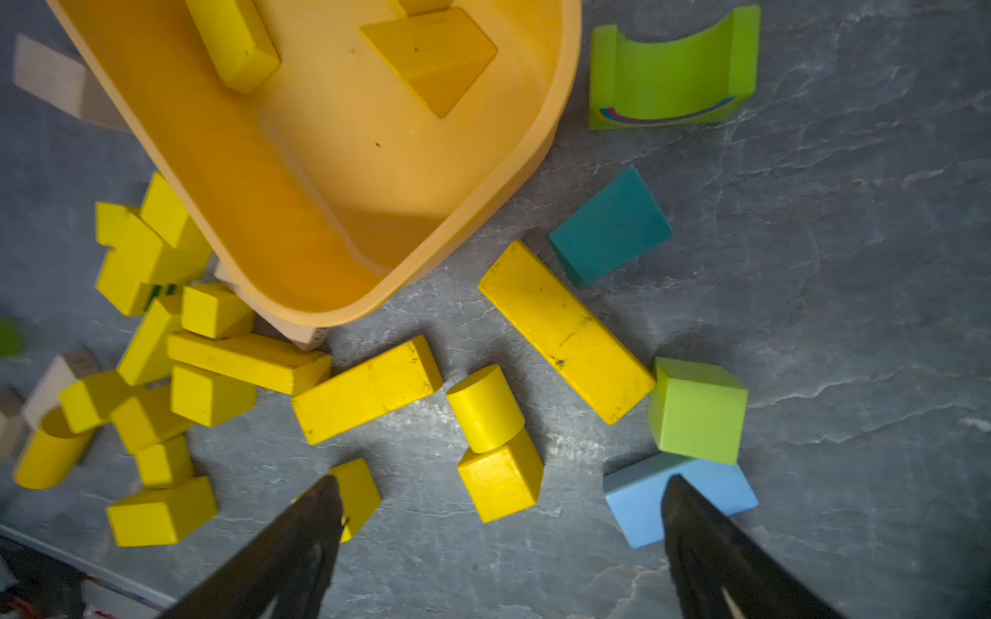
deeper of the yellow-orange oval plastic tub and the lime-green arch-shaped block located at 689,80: the yellow-orange oval plastic tub
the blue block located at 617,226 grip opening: 2.8 centimetres
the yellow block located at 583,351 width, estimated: 2.9 centimetres
